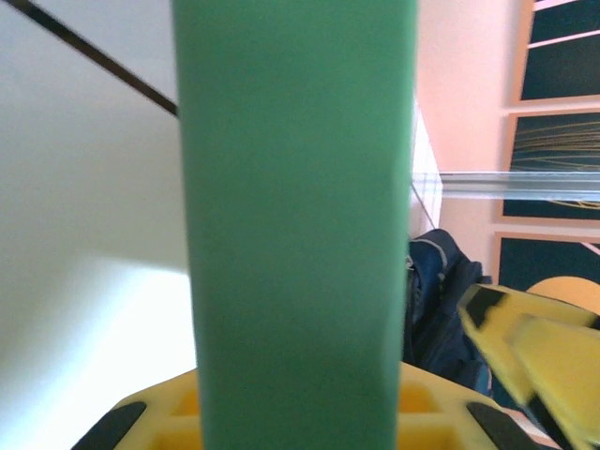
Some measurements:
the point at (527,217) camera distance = 27.7 in
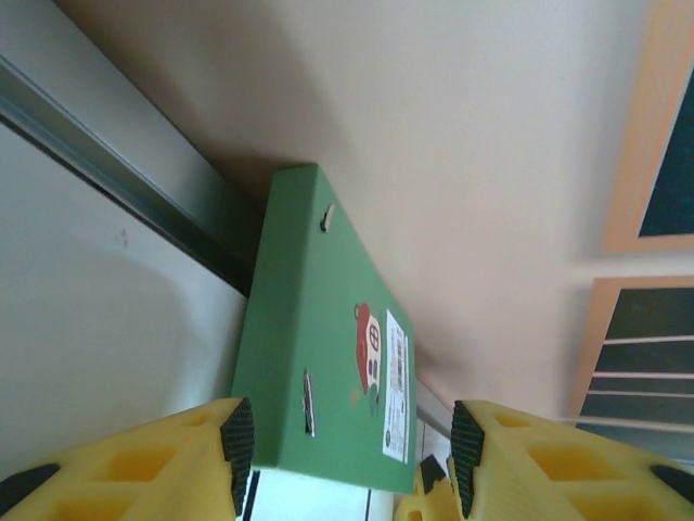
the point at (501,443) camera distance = 2.7 in
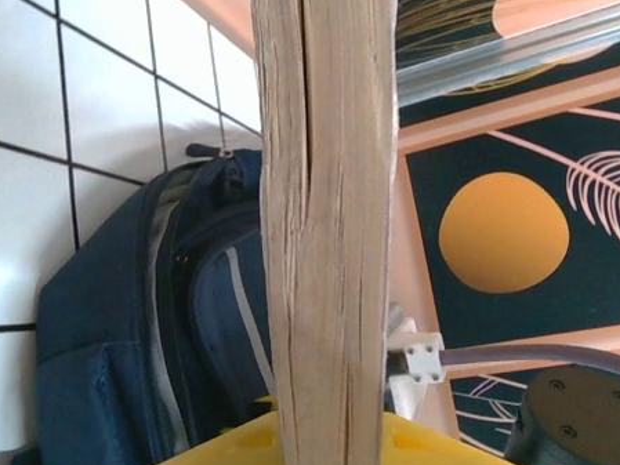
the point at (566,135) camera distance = 30.5 in
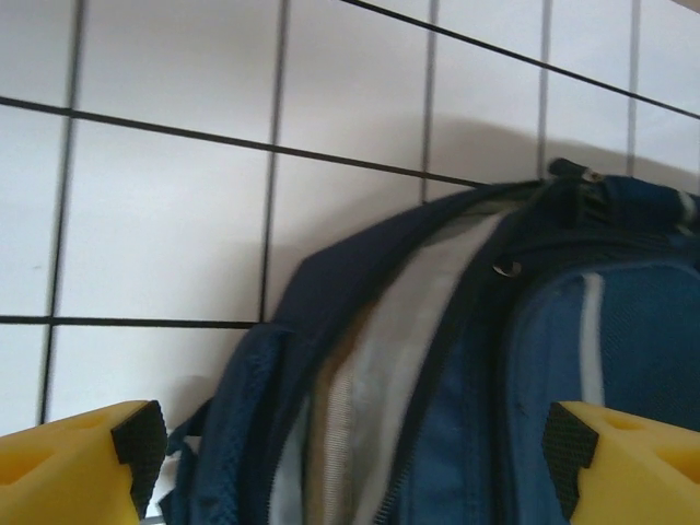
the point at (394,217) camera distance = 10.0 in
